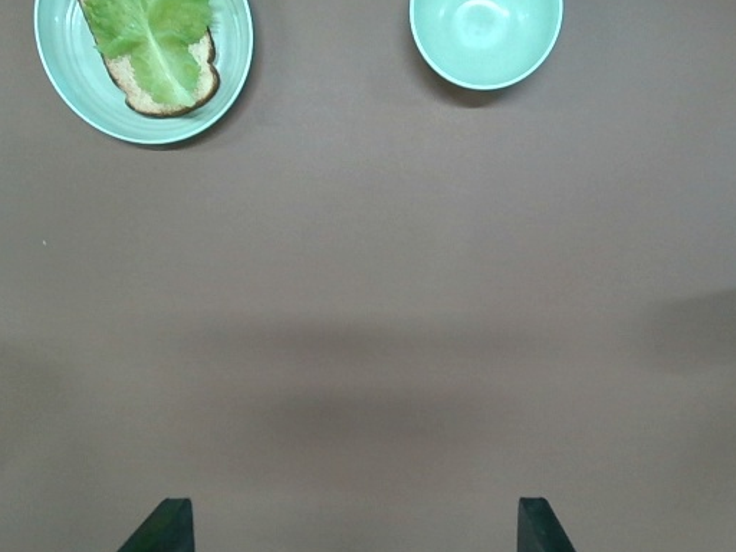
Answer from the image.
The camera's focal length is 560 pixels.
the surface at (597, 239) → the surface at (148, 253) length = 46.3 cm.
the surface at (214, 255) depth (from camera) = 58.1 cm.
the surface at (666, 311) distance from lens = 57.7 cm.
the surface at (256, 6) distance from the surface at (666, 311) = 51.8 cm.
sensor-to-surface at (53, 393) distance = 60.5 cm.
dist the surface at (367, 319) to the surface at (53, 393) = 34.7 cm.
